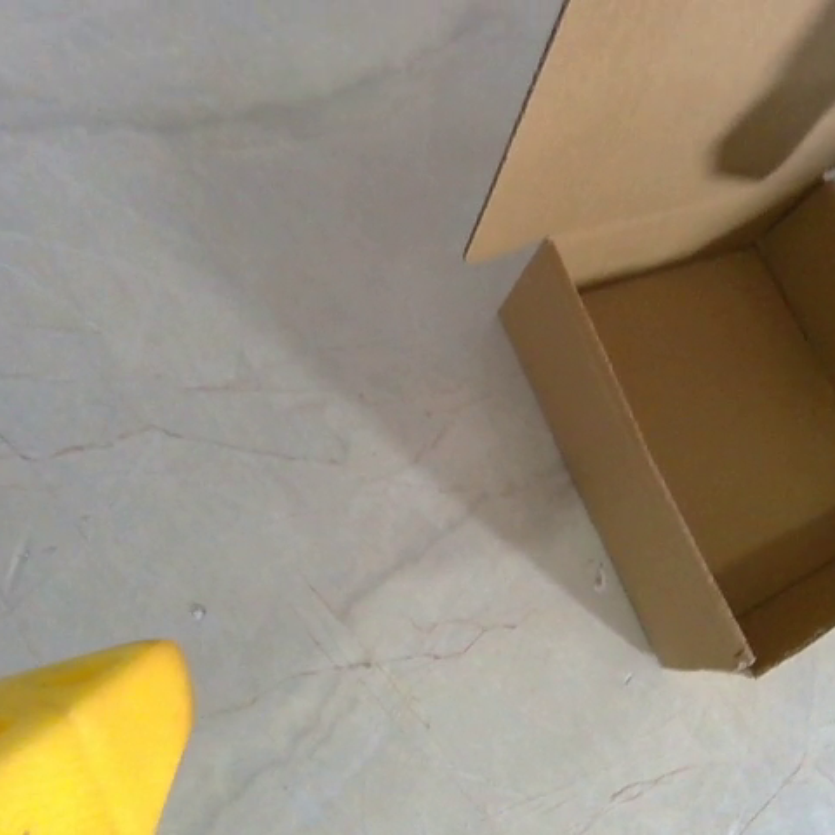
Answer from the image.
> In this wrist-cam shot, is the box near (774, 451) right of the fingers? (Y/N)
Y.
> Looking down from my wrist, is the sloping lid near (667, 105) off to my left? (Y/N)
N.
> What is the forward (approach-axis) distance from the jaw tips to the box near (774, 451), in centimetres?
Estimated 19.5cm.
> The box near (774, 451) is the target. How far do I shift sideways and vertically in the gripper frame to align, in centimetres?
Move the gripper 11.4cm right and 7.1cm down.
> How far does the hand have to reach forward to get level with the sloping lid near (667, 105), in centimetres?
It's 12.6cm.
